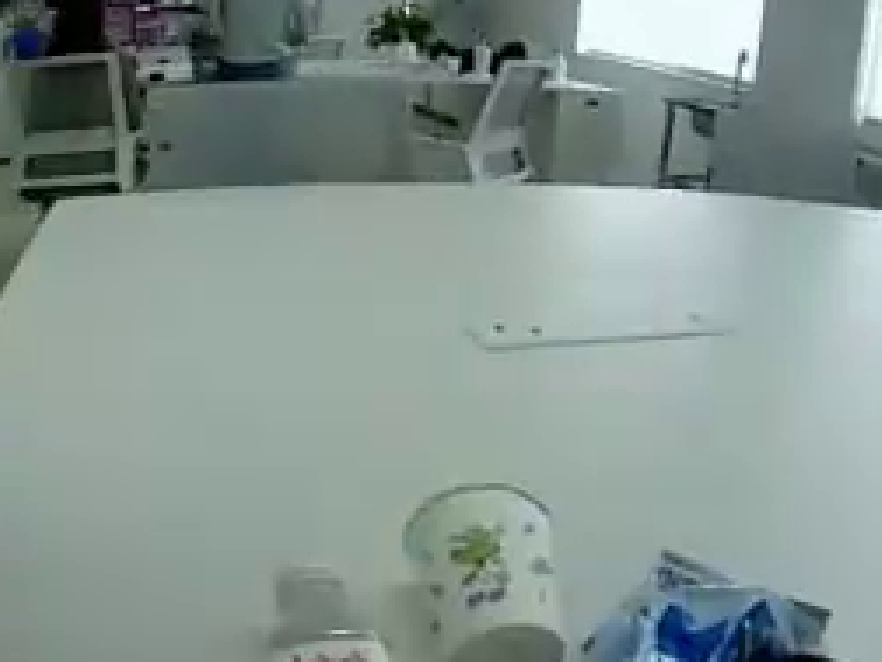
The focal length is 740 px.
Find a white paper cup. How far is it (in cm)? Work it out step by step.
Location: (481, 541)
Edges: (427, 600), (556, 584)
Span in pixels = sqrt((556 - 427)^2 + (600 - 584)^2) = 130 px
Physical span: about 5.6 cm
Depth = focal length * physical span / span in pixels = 740 * 5.6 / 130 = 31.9 cm
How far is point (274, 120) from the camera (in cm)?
119.9
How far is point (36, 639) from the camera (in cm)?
31.5
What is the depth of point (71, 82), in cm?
233.0
